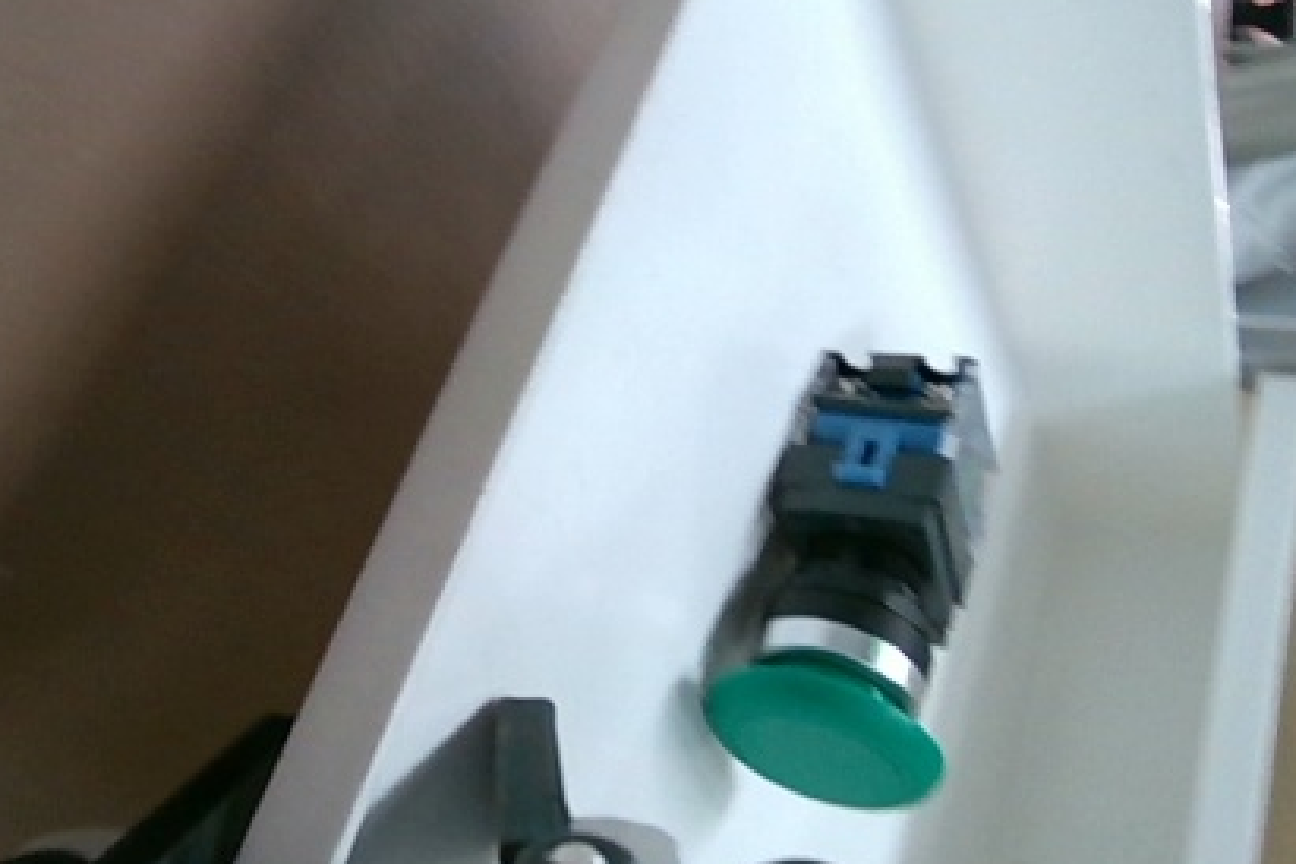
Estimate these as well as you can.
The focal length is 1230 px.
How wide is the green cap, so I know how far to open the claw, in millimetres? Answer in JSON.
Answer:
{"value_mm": 36}
